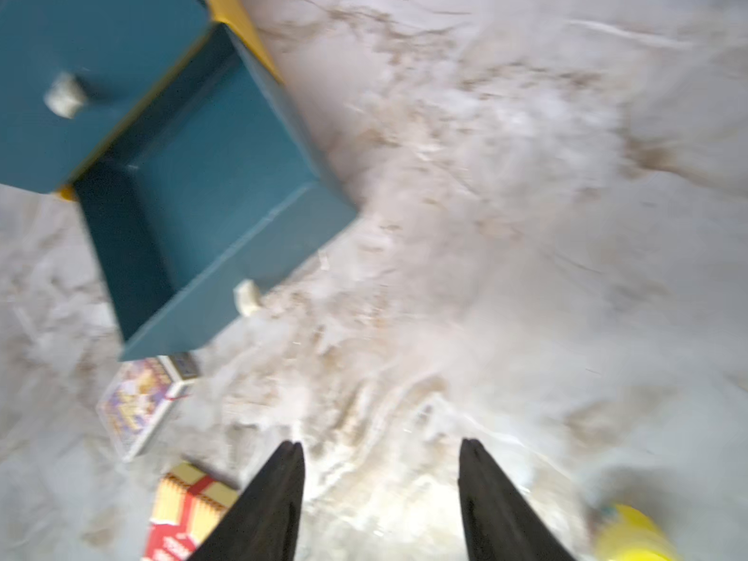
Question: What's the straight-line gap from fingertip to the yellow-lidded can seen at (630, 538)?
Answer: About 5.5 inches.

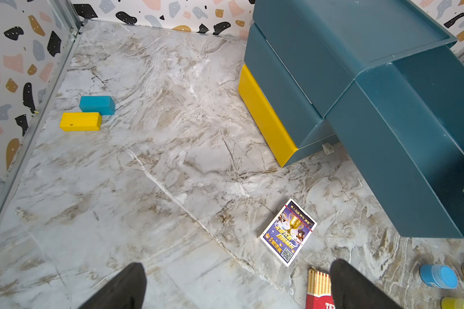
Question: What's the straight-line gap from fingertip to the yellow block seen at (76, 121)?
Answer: About 15.7 inches.

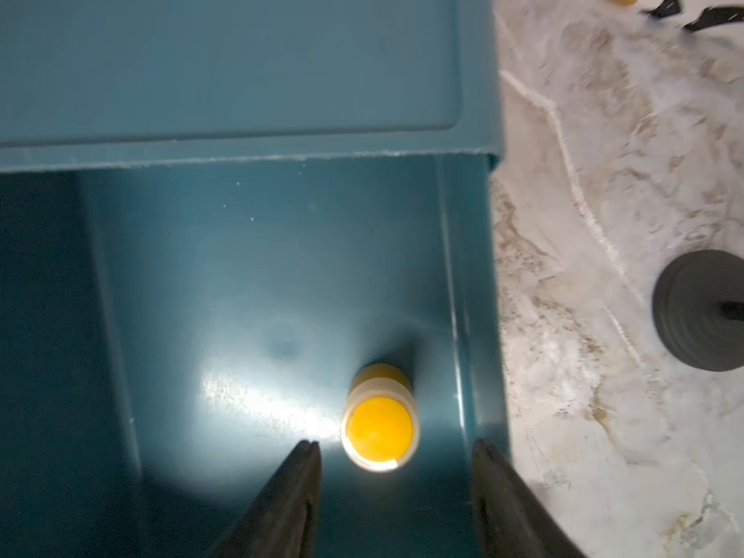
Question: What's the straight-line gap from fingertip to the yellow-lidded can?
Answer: About 1.4 inches.

